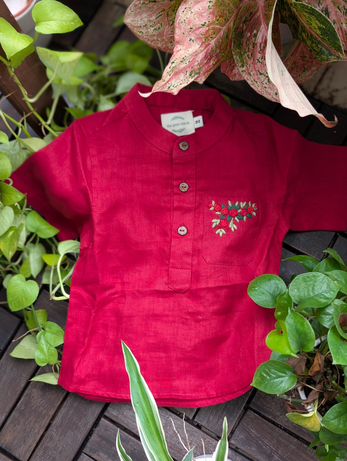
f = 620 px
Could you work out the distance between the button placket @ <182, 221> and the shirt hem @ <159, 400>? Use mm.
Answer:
267 millimetres.
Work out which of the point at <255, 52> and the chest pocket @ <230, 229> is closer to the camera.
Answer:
The point at <255, 52>.
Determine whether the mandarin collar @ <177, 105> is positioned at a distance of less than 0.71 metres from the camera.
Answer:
No.
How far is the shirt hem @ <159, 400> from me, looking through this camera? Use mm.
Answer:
916 millimetres.
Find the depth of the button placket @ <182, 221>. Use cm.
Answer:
90 centimetres.
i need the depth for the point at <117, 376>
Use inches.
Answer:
36 inches.
